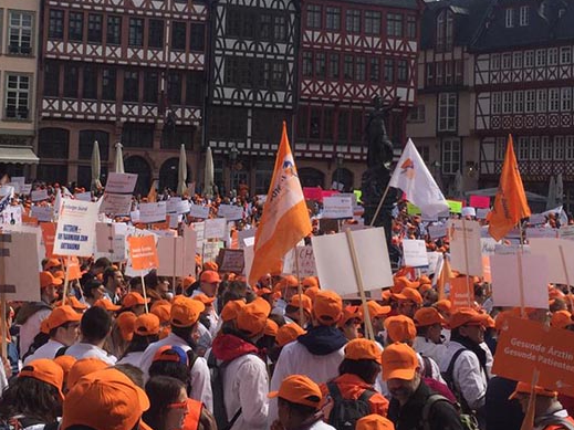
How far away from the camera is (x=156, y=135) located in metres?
55.5

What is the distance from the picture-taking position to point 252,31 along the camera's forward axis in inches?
2277

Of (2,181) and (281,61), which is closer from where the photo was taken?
(2,181)

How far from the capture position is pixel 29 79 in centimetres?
5356

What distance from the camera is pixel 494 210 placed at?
17994mm

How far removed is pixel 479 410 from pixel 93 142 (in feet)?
156

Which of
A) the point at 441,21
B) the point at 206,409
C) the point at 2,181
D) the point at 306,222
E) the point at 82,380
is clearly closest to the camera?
the point at 82,380

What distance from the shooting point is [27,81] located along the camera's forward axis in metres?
53.6

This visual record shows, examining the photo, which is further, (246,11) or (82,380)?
(246,11)

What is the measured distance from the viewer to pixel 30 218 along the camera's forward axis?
73.8 ft

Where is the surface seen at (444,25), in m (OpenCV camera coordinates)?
(9.44, -11.40, 70.17)

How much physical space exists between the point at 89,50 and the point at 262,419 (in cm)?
4851

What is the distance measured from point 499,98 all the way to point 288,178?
2248 inches

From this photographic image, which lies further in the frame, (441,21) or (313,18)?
(441,21)

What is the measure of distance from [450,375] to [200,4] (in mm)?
48988

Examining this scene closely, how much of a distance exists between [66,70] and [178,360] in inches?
1936

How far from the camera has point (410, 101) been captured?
61.6 meters

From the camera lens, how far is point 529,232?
108 ft

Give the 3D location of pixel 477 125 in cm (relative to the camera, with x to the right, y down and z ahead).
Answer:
(1108, -523, 6800)

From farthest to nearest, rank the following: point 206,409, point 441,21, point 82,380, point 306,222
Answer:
point 441,21 → point 306,222 → point 206,409 → point 82,380

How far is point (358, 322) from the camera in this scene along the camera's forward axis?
9448 millimetres

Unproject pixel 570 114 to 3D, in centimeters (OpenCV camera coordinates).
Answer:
(1542, -549, 6378)

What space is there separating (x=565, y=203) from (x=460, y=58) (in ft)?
38.3
